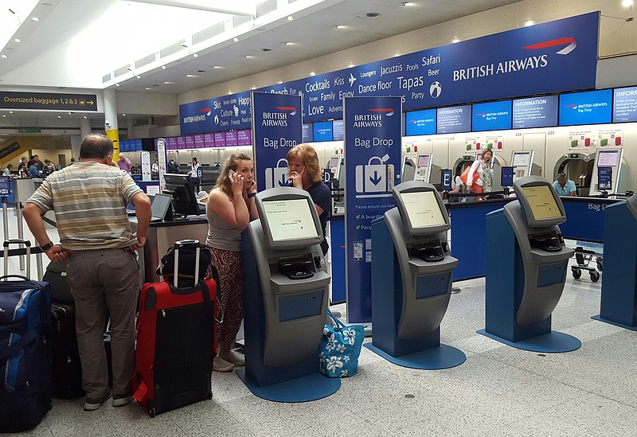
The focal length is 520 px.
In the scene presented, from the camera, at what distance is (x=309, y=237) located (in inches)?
123

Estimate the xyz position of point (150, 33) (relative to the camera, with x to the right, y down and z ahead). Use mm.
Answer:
(-4906, -5407, 15320)

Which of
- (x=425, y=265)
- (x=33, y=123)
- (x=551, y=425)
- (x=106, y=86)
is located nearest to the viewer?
(x=551, y=425)

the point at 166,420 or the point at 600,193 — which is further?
the point at 600,193

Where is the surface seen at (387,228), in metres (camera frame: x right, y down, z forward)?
(0.48, 0.07, 3.64)

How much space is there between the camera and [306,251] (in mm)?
3203

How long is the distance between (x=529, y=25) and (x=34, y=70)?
15091mm

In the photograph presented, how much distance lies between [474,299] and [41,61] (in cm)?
1663

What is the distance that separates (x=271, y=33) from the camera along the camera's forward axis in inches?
416

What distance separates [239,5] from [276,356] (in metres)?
8.27

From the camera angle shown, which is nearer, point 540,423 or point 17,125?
point 540,423

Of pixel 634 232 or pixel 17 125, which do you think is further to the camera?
pixel 17 125

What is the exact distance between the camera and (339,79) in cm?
1164

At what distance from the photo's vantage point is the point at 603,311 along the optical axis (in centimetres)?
448

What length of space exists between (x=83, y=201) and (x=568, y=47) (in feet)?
22.7

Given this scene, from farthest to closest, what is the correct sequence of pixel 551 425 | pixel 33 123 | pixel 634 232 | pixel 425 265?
pixel 33 123 > pixel 634 232 > pixel 425 265 > pixel 551 425

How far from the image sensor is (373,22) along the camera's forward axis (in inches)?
394

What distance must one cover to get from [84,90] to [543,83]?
15.7 metres

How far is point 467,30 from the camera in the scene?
31.2 ft

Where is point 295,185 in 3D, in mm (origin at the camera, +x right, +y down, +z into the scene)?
(-168, -248, 3879)

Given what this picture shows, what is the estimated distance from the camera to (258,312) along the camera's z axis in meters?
3.18

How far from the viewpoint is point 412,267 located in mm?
3469

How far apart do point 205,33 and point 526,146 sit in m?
7.38
